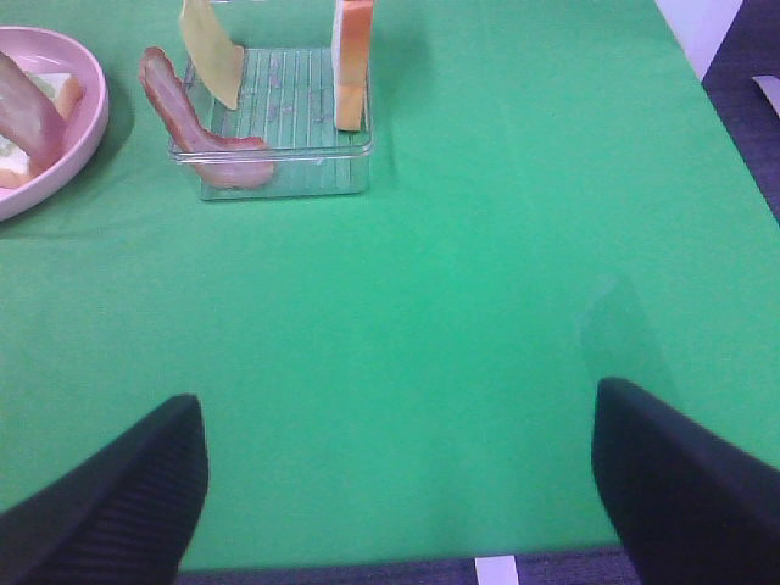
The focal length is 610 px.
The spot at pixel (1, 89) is 0.063 m above the work surface.
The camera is 0.334 m above the work surface.
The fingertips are 0.217 m off the work surface.
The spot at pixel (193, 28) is 0.064 m above the work surface.
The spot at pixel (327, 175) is 0.016 m above the work surface.
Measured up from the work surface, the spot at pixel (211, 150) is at 0.043 m.
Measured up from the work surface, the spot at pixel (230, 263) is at 0.000 m.
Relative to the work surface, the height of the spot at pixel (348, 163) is 0.025 m.
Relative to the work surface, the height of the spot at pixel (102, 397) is 0.000 m.
